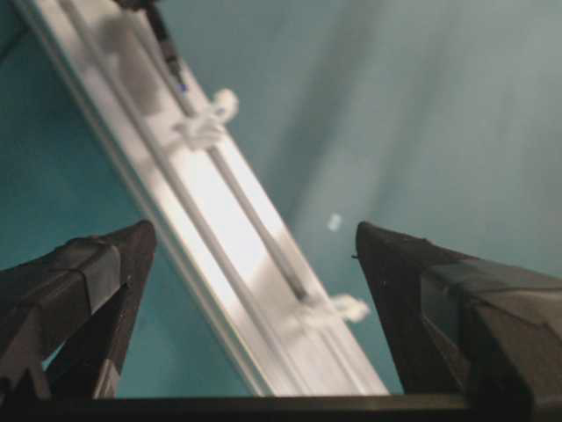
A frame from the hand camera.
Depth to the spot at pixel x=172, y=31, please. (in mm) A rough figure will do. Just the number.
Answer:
360
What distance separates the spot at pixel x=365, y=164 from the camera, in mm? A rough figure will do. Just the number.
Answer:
394
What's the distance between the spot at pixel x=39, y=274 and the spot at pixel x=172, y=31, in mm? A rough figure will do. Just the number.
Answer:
288
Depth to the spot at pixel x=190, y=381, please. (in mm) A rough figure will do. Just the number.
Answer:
298
